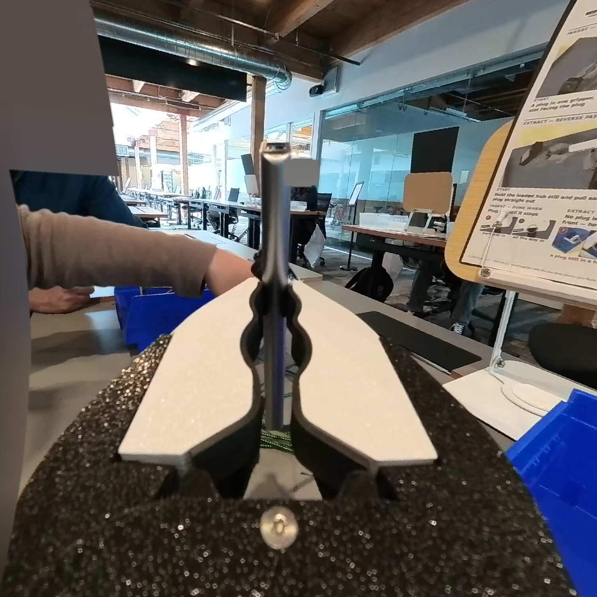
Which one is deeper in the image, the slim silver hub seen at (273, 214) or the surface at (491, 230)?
The surface at (491, 230).
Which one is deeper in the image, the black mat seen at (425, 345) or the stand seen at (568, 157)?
The black mat.
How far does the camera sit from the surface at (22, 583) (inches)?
Approximately 1.7 inches.
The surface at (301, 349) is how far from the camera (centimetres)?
Approximately 9.7 centimetres.
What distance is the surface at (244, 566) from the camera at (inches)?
Approximately 1.7 inches.
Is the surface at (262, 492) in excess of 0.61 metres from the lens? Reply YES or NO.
NO.
